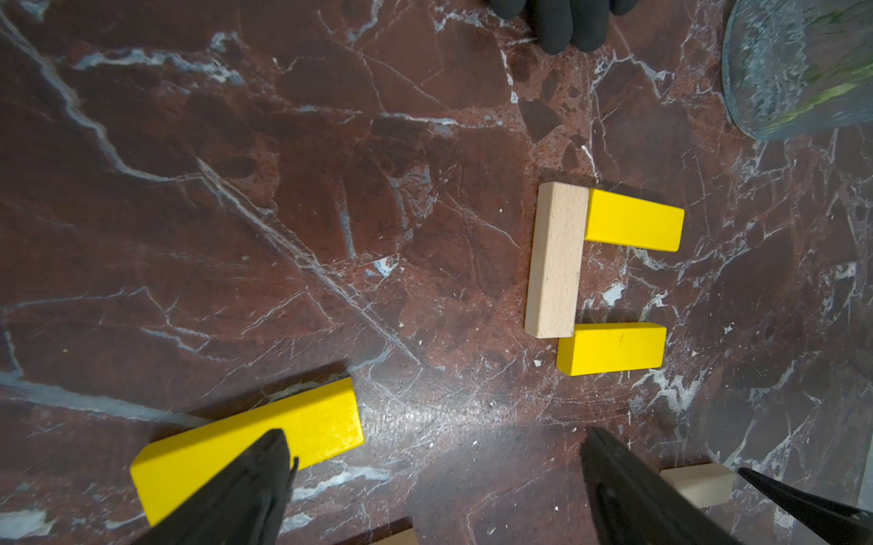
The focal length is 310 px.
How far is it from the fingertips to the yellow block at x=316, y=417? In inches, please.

roughly 3.0 in

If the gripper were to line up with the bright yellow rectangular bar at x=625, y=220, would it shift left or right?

right

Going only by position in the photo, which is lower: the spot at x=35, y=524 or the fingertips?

the spot at x=35, y=524

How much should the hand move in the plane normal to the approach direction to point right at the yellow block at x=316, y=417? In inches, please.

2.2 in left / 1.4 in down

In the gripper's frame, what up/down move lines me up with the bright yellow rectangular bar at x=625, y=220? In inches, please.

1.0 in up

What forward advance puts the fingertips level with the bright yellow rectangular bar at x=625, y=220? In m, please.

roughly 0.134 m

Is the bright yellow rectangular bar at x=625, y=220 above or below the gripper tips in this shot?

above

